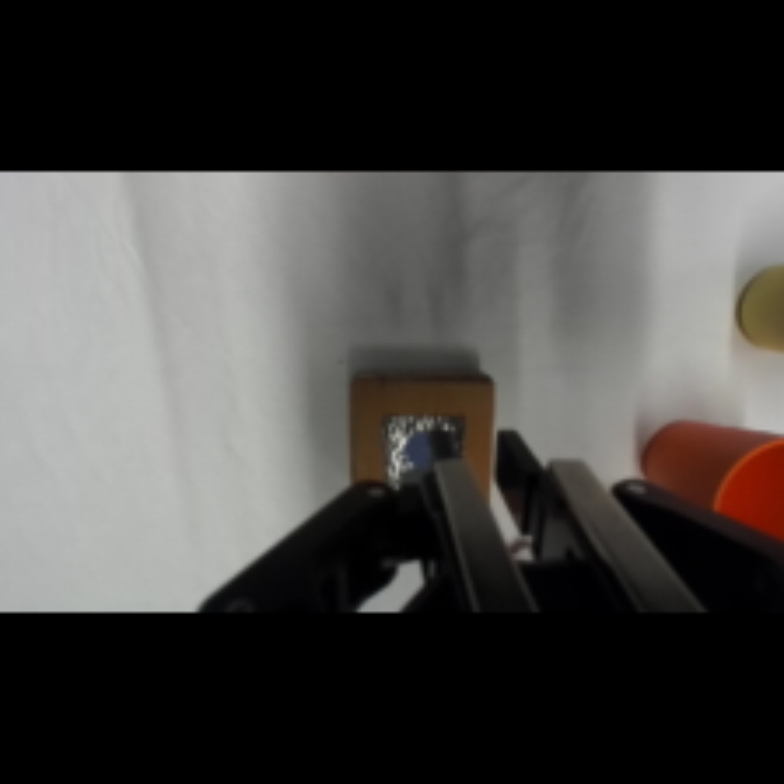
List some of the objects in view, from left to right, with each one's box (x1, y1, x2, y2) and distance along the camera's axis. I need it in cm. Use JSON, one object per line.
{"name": "brown wooden block", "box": [350, 374, 494, 497], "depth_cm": 25.2}
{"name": "orange cup", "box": [644, 420, 784, 542], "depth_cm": 28.1}

